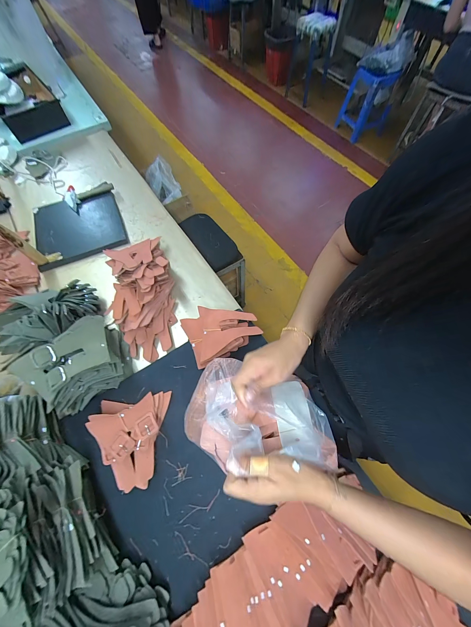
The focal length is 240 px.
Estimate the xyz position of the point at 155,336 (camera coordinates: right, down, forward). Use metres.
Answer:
(-0.230, 0.067, 0.694)

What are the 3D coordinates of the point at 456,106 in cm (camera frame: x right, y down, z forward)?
(145.2, -136.5, 158.4)

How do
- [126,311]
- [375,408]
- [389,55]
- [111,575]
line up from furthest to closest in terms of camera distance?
[389,55]
[126,311]
[111,575]
[375,408]

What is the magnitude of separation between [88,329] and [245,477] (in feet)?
1.68

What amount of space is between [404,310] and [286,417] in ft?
0.67

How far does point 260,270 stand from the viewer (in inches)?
64.29

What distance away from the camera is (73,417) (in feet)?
2.00

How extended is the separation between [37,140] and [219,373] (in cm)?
135.0

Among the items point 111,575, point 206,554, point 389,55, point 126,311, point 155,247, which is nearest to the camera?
point 111,575

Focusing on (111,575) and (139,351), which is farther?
(139,351)

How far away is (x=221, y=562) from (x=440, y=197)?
65.4cm

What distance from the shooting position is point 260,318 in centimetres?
144.8

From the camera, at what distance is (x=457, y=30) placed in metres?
1.47

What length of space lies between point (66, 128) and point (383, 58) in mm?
2256

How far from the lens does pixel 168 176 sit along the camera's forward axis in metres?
1.36

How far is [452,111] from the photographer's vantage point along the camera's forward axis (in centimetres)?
160.7

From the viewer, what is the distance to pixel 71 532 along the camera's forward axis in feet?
1.35

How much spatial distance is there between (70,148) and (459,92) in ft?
7.63

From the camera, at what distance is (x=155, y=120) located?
213.8 centimetres

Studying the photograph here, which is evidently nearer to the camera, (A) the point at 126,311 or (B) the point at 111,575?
(B) the point at 111,575

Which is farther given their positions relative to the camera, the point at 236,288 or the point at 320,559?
the point at 236,288

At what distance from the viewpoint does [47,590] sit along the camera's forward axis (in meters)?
0.34

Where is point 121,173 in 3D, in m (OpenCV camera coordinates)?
(-0.479, -0.586, 1.011)
